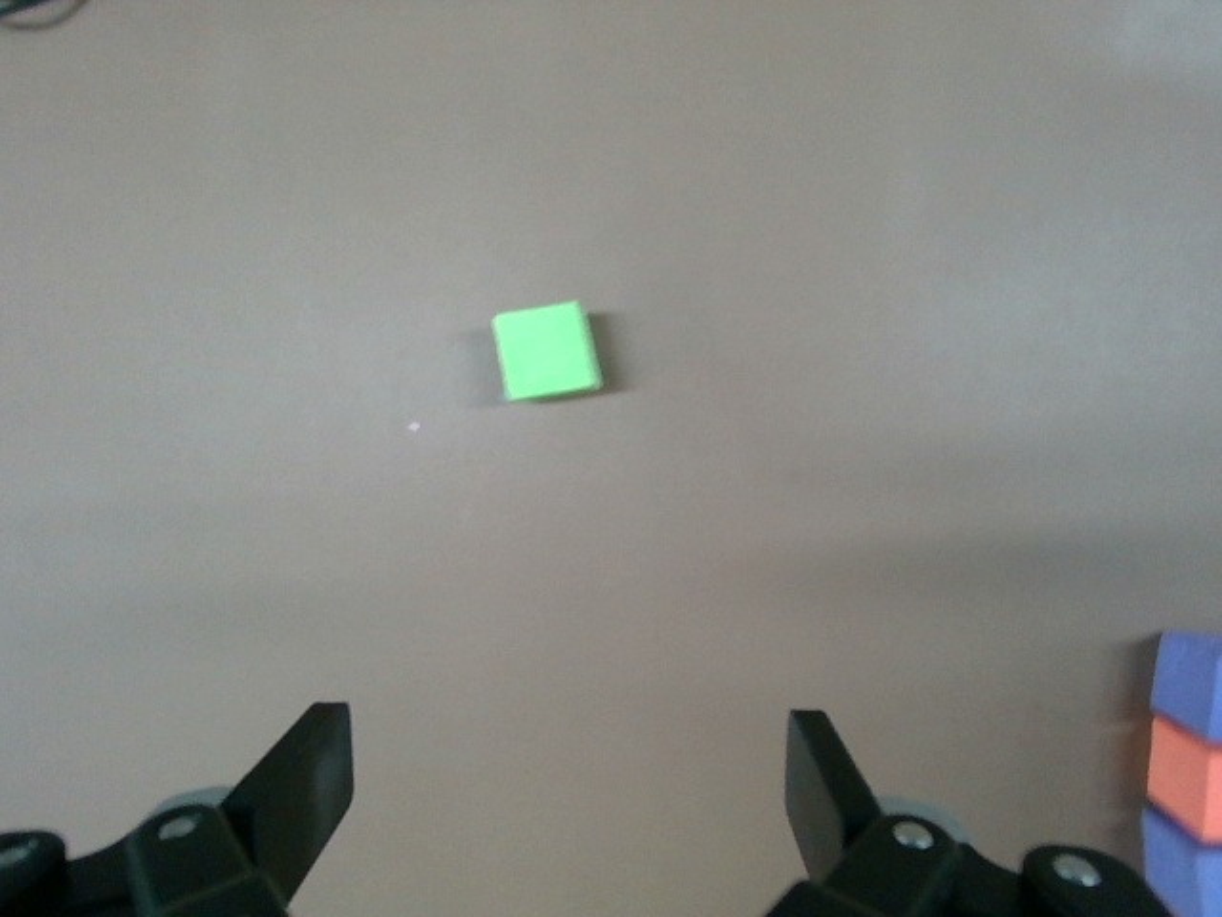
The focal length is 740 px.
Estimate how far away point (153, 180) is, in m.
0.58
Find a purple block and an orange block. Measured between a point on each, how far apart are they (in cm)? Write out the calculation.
Purple block: at (1186, 696), depth ≈ 52.0 cm
Orange block: at (1186, 765), depth ≈ 52.2 cm
Gap in the image plane ≈ 4.9 cm
Depth gap = 52.2 − 52.0 = 0.2 cm
Straight-line distance = √(gap in the image plane² + depth gap²) = √(4.9² + 0.2²) = 4.9 cm
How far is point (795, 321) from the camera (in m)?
0.55
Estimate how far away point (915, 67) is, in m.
0.53
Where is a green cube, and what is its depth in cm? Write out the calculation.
Location: (545, 344)
Edge pixels: (501, 359), (592, 344)
Apparent size = √((592 − 501)² + (359 − 344)²) = 92 px
Physical size ≈ 6.3 cm
Distance = focal length × physical size ÷ apparent size = 740 × 6.3 ÷ 92 = 50.7 cm
